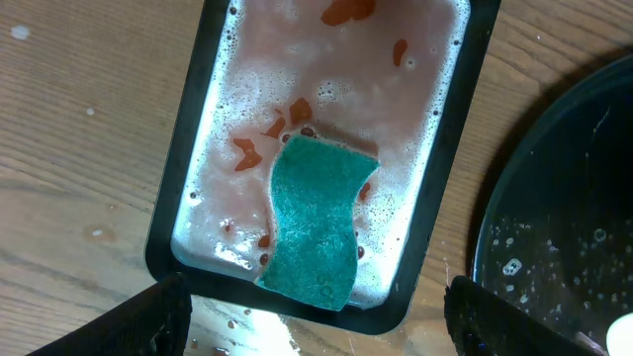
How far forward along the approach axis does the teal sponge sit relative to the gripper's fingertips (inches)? 4.8
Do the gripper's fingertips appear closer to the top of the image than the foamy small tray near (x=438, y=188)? no
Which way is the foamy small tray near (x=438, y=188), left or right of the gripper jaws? right
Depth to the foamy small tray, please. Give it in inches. 9.5
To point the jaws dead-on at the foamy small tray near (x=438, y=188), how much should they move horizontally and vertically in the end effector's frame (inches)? 3.6 to the right and 1.6 down
